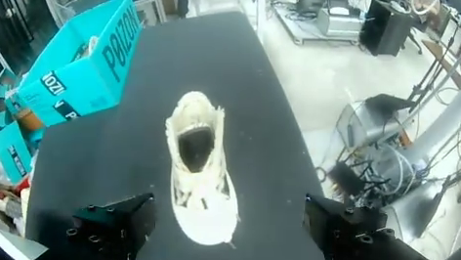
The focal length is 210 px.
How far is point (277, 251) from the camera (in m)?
0.266
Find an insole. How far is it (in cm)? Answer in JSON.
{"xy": [197, 141], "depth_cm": 30.8}
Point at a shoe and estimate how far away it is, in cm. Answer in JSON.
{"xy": [201, 187], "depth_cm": 25.7}
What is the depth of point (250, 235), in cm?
28.5
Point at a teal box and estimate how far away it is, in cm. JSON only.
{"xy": [73, 80], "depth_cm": 35.5}
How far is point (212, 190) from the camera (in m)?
0.260
